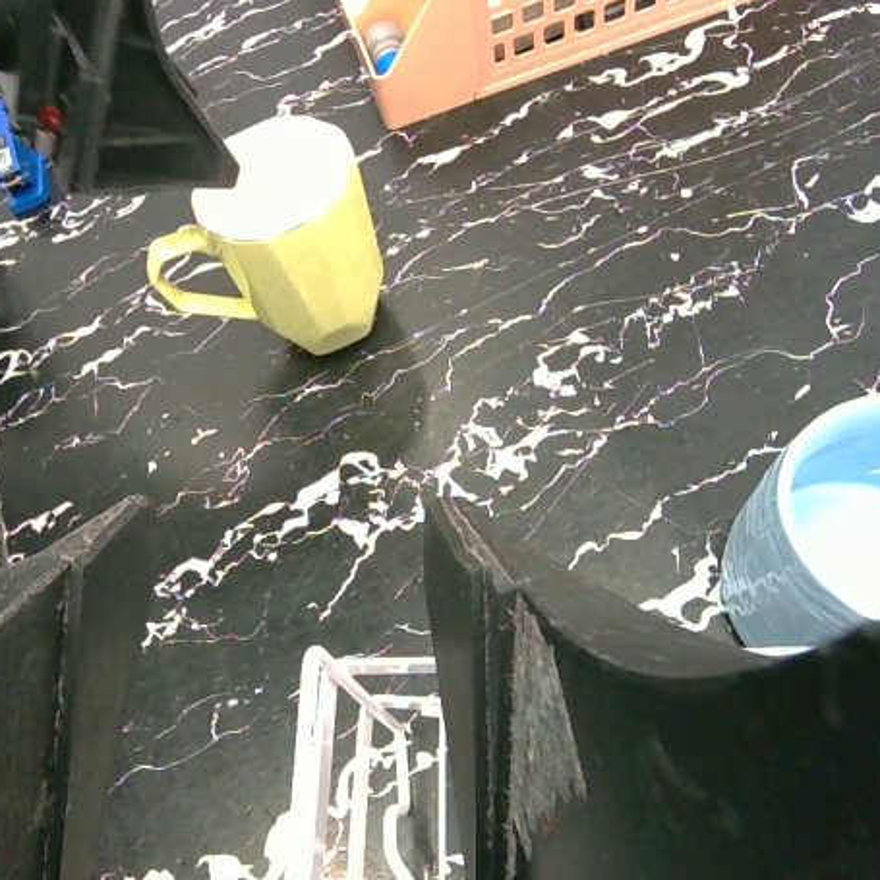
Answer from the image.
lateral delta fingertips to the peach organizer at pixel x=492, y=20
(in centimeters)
right: 11.8
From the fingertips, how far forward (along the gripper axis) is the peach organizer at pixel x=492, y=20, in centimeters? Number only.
42.2
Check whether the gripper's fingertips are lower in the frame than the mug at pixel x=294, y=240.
yes
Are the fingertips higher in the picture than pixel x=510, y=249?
no
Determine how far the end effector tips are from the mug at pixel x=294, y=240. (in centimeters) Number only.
22.5
